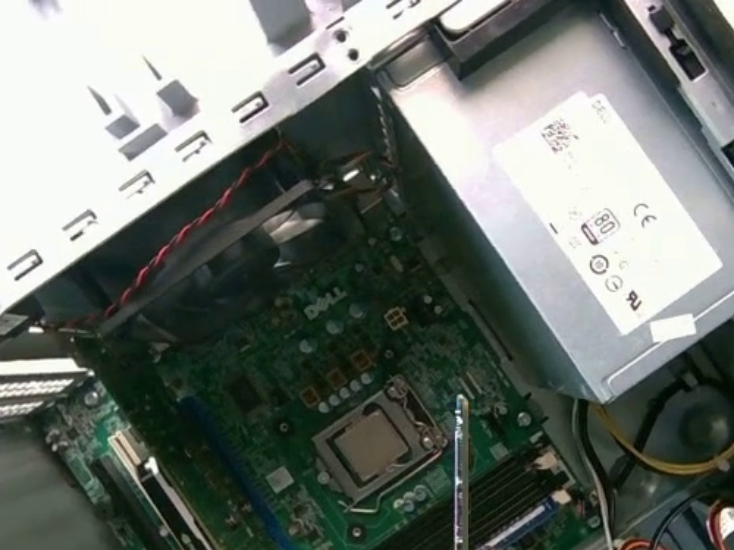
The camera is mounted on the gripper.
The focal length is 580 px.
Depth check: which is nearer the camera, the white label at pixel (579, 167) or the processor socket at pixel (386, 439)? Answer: the white label
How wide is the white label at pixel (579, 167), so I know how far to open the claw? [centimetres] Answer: approximately 4.3 centimetres
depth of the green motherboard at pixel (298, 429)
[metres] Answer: approximately 0.341 metres
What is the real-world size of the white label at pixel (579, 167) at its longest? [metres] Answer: approximately 0.077 metres
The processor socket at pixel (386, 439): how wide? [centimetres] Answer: approximately 6.6 centimetres
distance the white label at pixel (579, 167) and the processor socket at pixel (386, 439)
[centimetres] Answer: approximately 19.2 centimetres
